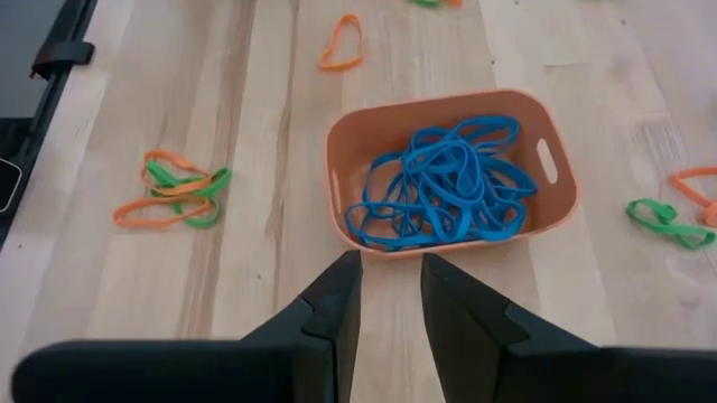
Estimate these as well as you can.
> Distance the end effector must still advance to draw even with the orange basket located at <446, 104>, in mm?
171 mm
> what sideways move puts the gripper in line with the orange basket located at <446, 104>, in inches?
2.0 in right
